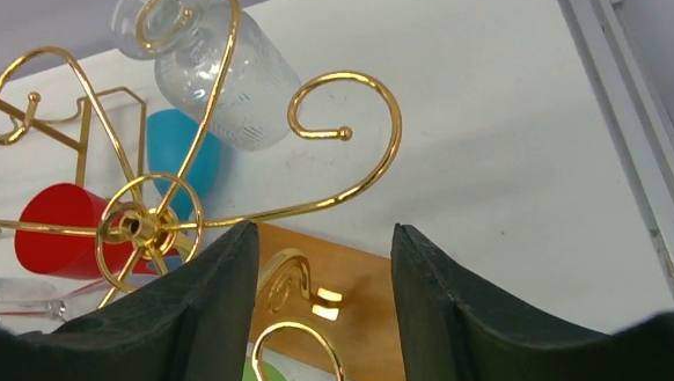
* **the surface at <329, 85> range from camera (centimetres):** 60.4
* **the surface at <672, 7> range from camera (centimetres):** 48.6
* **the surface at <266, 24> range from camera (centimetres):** 65.5
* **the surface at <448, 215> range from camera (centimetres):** 52.3
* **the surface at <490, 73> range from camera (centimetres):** 55.7
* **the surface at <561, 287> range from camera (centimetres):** 47.7
